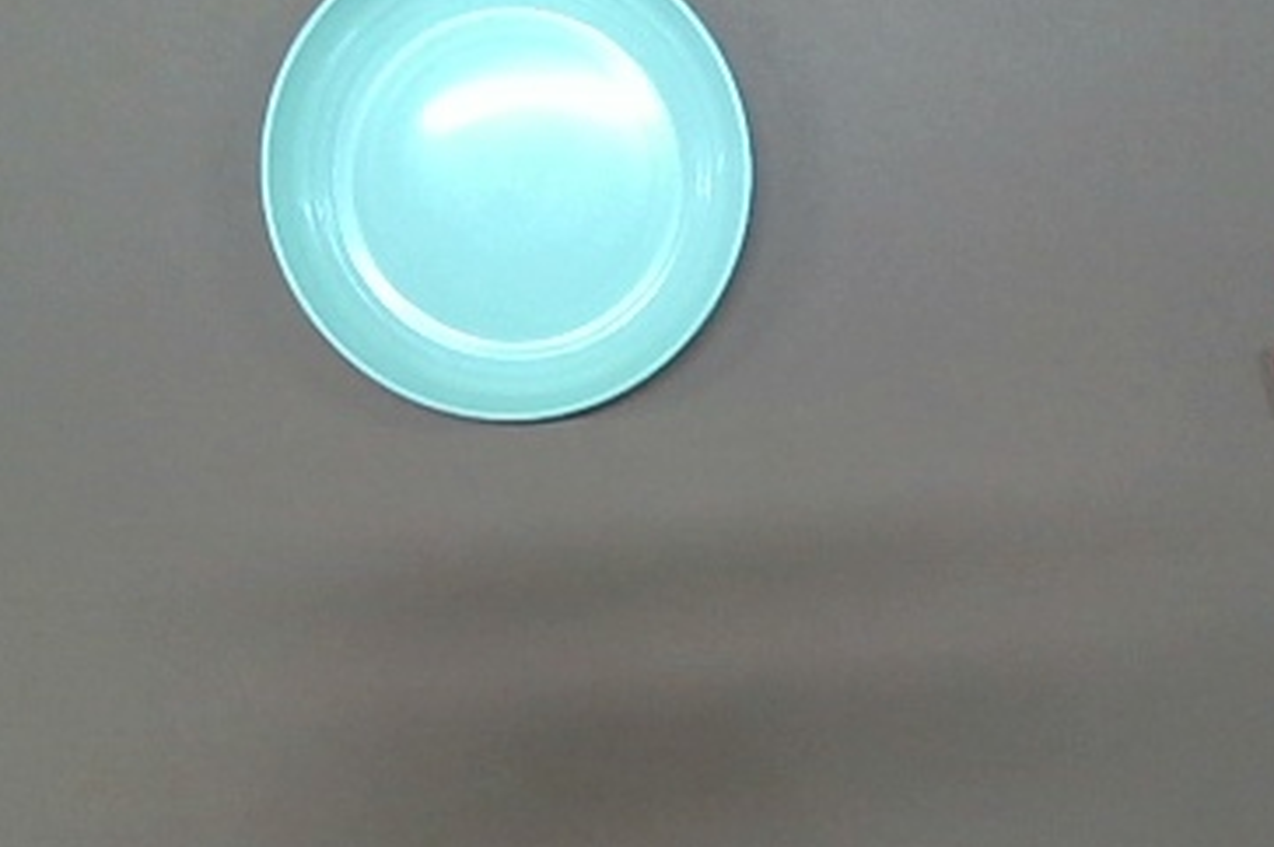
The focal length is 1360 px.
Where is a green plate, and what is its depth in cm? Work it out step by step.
Position in the image: (502, 113)
Edges: (264, 171), (750, 171)
Span in pixels = 750 - 264 = 486 px
True span ≈ 19.5 cm
Distance from the camera = focal length × true span / span in pixels = 1360 × 19.5 / 486 = 54.6 cm
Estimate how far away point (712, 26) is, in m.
0.56
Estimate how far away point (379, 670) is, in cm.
59.8
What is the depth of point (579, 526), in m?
0.59
